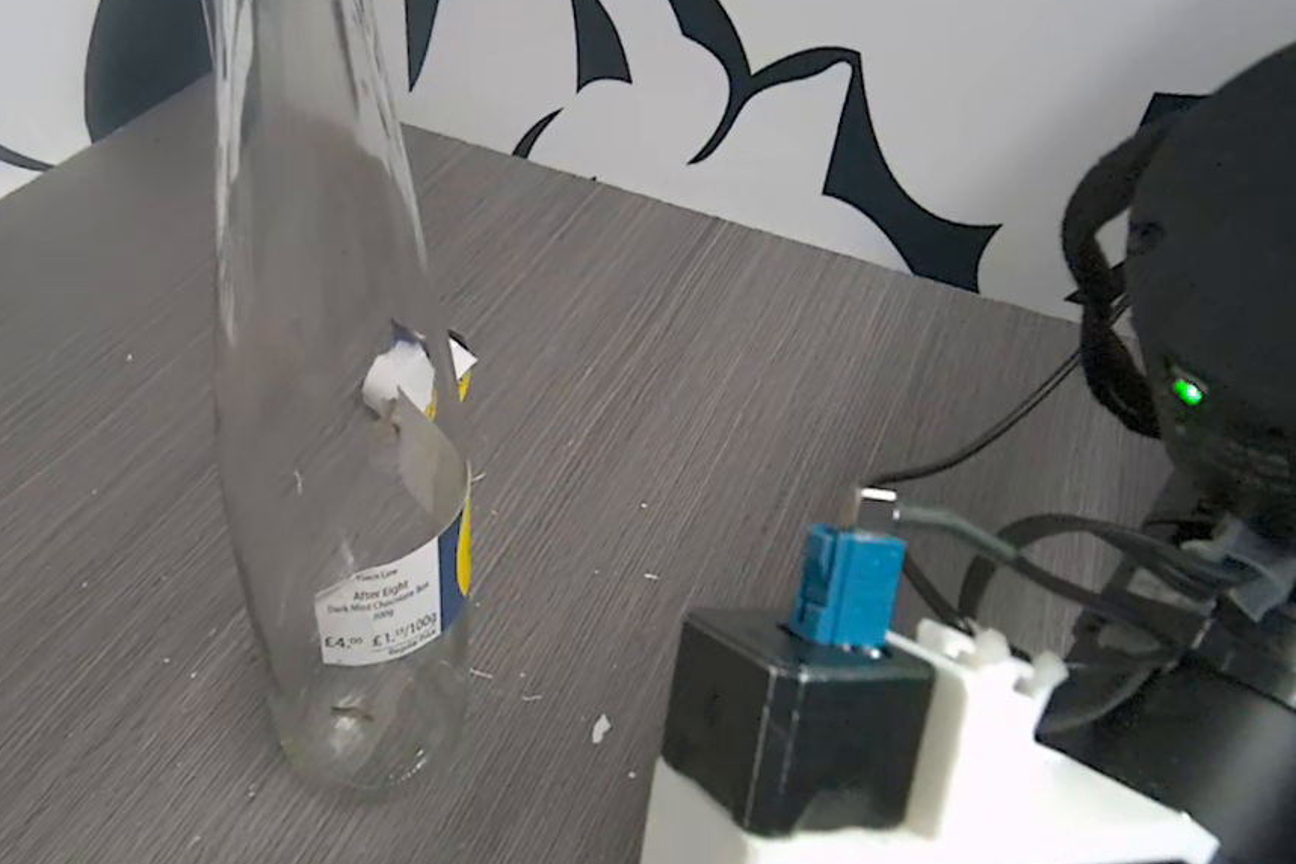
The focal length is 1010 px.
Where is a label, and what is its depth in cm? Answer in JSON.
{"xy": [388, 609], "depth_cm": 30.2}
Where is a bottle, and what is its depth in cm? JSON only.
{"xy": [339, 370], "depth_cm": 25.8}
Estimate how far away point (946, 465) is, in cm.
50.8
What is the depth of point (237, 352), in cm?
25.9
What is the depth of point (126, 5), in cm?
71.5
